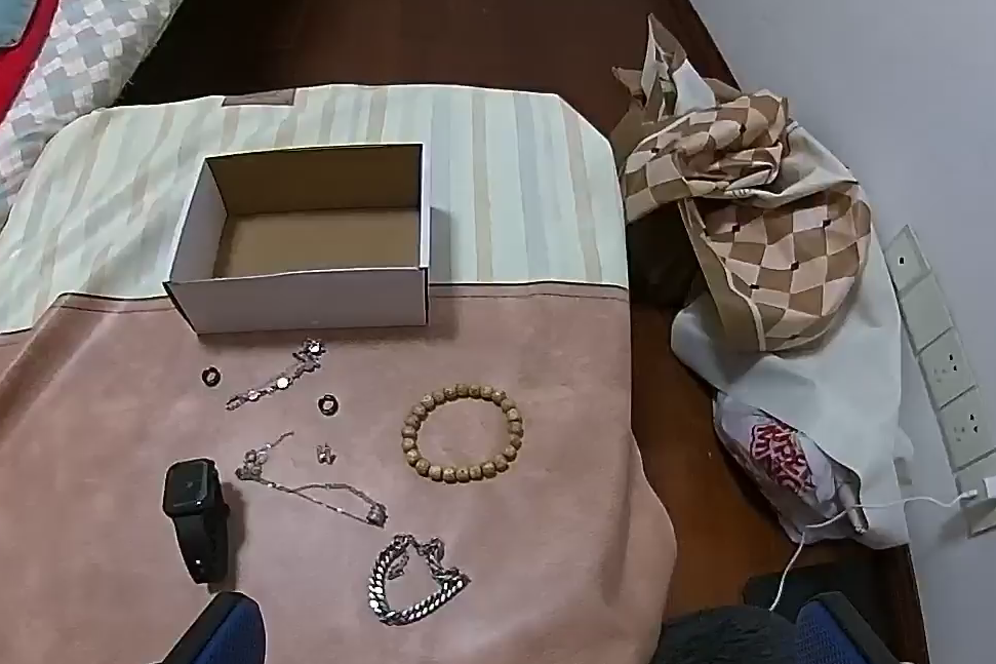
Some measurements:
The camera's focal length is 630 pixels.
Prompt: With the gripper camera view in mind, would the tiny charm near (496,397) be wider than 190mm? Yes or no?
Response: no

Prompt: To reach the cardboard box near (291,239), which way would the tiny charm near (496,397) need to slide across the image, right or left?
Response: left

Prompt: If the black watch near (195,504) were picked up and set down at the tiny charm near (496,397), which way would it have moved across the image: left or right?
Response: right

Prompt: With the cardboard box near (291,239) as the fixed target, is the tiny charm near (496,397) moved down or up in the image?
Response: up

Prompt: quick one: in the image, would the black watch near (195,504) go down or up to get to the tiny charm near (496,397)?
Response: up

